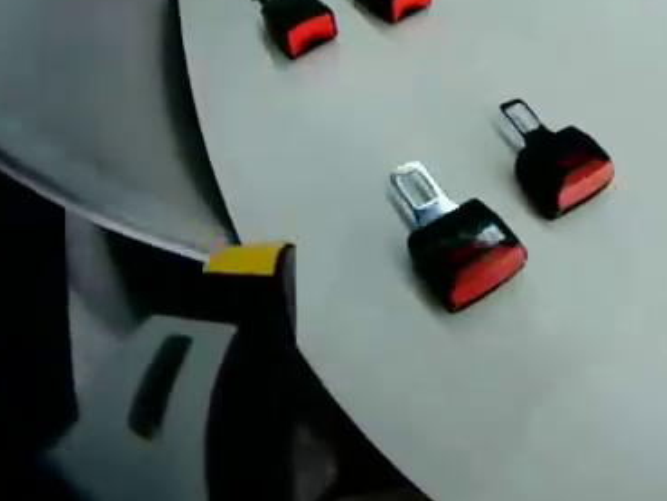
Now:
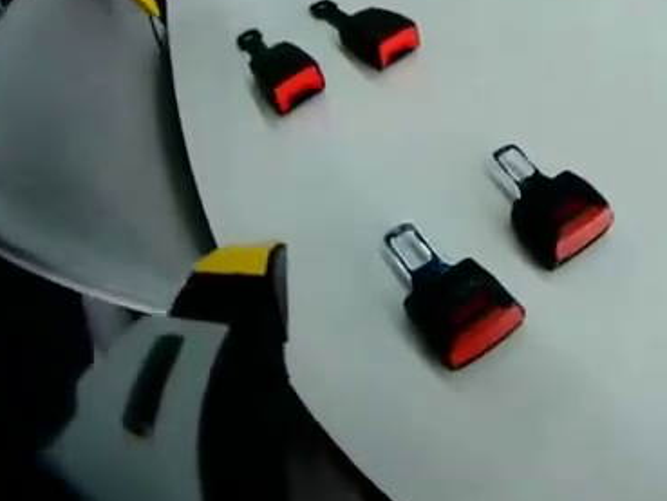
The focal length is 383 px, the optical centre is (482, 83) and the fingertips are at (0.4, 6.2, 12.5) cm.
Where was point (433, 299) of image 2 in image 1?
[436, 238]
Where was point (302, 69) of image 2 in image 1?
[316, 16]
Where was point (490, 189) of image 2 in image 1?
[496, 140]
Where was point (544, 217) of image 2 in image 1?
[548, 169]
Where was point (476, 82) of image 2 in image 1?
[485, 42]
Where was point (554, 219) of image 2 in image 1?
[557, 170]
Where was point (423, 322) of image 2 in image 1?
[425, 263]
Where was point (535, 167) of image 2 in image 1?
[540, 121]
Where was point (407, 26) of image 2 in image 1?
out of view
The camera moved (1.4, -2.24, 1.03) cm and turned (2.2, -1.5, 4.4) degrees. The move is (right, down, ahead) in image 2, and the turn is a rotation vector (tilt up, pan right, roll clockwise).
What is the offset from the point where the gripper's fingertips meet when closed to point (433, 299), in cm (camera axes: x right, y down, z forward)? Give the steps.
Match in image 1: (436, 238)
Lens distortion: too large to triangulate
Depth: about 17.0 cm
Right of the camera: about -2.5 cm
Down from the camera: about 10.9 cm
From the fingertips = (right, down, depth) - fingertips = (-2.5, 10.9, 17.0) - (0.4, 6.2, 12.5) = (-2.9, 4.7, 4.5) cm
Between the fingers? no
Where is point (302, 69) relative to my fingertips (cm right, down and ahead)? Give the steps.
Match in image 1: (316, 16)
Lens distortion: too large to triangulate
Depth: about 28.3 cm
Right of the camera: about -14.4 cm
Down from the camera: about -1.1 cm
From the fingertips = (right, down, depth) - fingertips = (-14.4, -1.1, 28.3) - (0.4, 6.2, 12.5) = (-14.8, -7.3, 15.8) cm
Between the fingers? no
